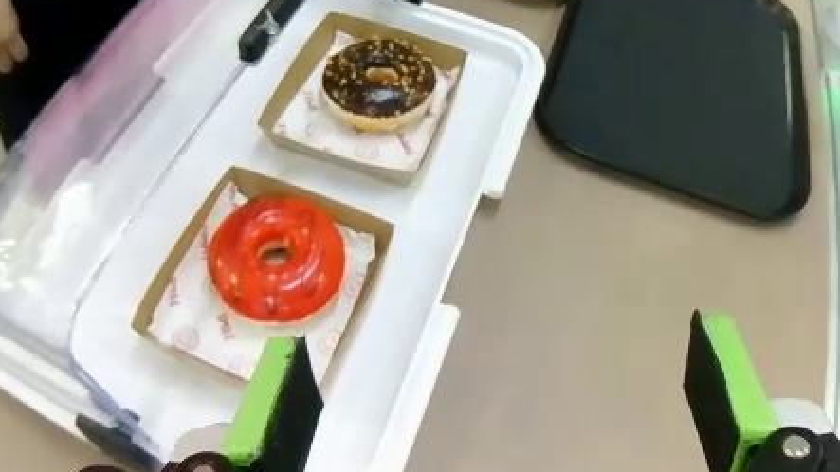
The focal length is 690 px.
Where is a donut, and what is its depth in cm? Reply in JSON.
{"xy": [277, 253], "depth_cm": 45.7}
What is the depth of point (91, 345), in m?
0.407
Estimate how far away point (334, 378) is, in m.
0.420
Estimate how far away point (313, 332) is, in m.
0.434
